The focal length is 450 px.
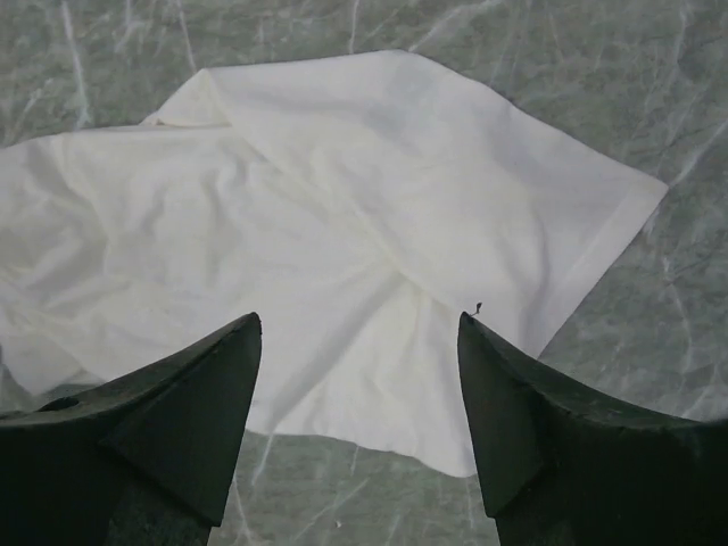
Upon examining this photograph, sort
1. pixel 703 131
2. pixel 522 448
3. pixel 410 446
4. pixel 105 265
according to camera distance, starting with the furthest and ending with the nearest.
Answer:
pixel 105 265 > pixel 410 446 > pixel 703 131 > pixel 522 448

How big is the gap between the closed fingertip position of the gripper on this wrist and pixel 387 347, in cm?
21.3

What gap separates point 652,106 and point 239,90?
304mm

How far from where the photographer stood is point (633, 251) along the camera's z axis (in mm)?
314

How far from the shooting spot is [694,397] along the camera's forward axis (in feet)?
1.04

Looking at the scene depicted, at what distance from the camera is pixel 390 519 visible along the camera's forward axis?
0.37 m

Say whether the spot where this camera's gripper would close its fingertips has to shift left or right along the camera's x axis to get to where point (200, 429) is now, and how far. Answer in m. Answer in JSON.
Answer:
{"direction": "left", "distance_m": 0.033}

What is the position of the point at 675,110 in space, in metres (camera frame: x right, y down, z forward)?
(0.204, -0.108, 0.299)

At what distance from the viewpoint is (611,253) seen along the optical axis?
1.038ft

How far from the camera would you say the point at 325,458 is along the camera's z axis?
380 mm

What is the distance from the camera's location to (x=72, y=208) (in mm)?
373

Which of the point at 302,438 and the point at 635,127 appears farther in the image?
the point at 302,438

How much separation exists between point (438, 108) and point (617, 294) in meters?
0.19

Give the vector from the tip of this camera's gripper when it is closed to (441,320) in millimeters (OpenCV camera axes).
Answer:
(58, 19, 194)

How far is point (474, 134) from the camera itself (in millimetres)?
326

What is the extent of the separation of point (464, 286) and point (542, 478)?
0.27m

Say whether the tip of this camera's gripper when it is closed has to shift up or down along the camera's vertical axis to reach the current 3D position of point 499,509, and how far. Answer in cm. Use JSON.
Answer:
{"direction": "down", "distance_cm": 3.4}

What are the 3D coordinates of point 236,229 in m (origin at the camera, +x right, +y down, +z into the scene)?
(-0.114, -0.035, 0.371)

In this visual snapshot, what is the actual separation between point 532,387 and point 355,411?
30.1cm

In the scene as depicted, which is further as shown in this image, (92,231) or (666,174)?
(92,231)

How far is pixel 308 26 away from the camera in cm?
34.1

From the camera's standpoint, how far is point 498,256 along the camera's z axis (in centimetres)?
33.2

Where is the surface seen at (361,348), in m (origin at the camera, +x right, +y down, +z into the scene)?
(-0.010, 0.062, 0.362)

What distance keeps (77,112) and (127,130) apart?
56 mm

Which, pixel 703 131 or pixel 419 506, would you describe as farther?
pixel 419 506

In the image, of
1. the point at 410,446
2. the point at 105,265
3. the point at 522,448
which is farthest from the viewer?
the point at 105,265

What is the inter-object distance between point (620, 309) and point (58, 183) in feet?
1.54
